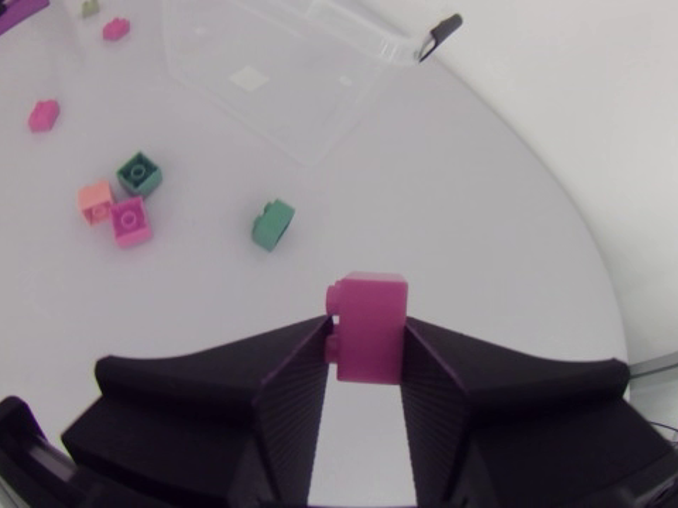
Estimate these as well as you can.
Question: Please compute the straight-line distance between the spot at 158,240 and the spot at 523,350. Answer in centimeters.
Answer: It's about 40 cm.

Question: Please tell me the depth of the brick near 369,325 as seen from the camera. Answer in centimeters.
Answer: 9 cm or so.

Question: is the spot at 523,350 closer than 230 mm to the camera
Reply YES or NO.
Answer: NO.

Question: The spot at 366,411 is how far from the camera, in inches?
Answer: It's 10 in away.

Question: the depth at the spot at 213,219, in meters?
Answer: Close to 0.27 m.

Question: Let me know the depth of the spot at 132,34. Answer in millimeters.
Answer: 307 mm.

